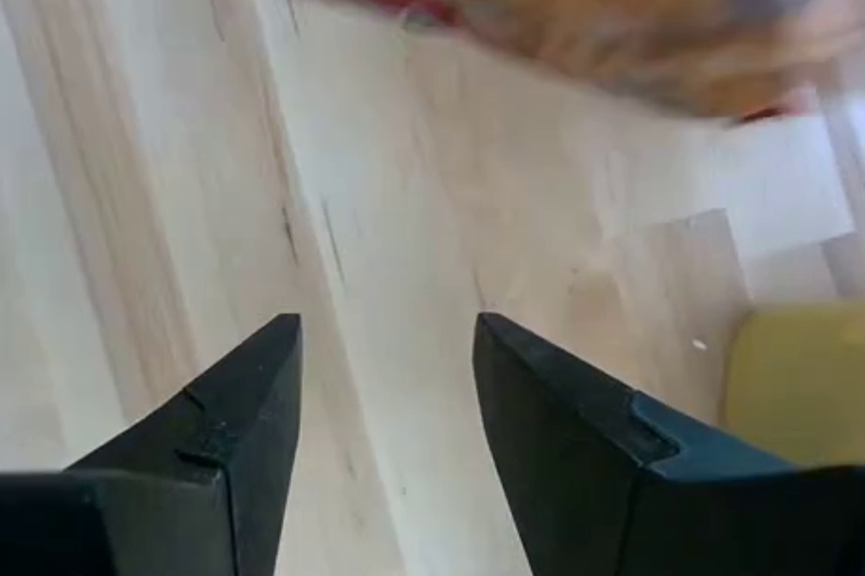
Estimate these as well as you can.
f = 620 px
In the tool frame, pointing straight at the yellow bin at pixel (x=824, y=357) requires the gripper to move down.
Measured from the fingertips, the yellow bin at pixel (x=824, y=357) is 119 mm away.
